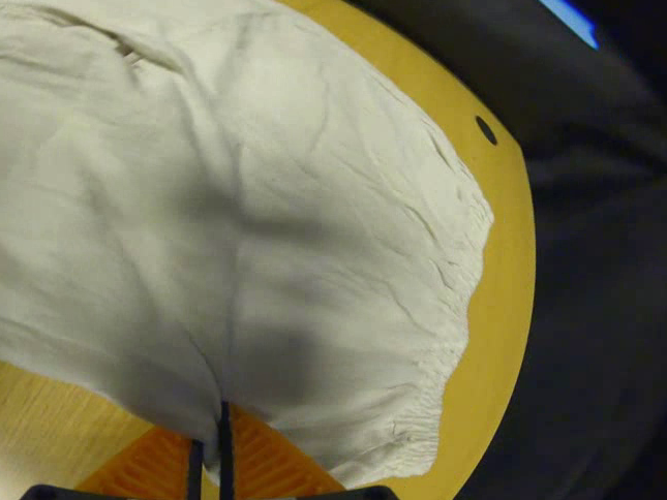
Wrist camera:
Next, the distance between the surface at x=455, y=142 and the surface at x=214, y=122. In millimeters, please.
It's about 338 mm.
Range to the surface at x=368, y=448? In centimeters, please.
Roughly 17.1 cm.
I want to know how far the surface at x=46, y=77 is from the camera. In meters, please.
The depth is 0.107 m.
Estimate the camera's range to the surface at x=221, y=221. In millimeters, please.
I'd estimate 147 mm.
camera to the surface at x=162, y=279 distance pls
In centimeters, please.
Its depth is about 12.8 cm.
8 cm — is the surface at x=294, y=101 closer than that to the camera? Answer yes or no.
no
